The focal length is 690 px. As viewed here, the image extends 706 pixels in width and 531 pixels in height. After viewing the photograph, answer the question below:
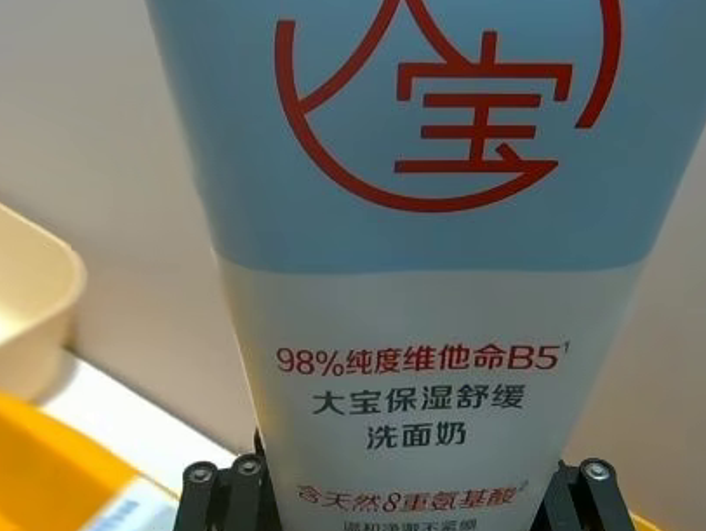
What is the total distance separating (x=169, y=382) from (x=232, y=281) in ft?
1.18

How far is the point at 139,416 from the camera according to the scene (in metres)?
0.44

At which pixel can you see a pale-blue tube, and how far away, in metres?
(463, 209), 0.088 metres

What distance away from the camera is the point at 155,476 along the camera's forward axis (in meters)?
0.41

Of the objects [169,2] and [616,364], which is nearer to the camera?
[169,2]

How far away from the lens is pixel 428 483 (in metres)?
0.12

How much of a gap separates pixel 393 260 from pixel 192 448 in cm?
37.2

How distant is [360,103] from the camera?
79 mm

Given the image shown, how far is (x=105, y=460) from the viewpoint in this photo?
0.31 m

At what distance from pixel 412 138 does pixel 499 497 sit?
0.07 metres

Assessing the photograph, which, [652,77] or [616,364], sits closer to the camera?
[652,77]

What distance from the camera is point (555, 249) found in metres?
0.09

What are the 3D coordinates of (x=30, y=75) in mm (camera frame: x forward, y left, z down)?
(395, 187, -110)

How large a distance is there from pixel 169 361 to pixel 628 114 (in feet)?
1.28

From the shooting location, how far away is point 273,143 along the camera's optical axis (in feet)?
0.27

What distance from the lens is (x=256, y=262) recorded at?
0.09 meters

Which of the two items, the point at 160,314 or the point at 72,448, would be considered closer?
the point at 72,448

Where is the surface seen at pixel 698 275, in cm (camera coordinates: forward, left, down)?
(28.9, -14.6, 0.4)
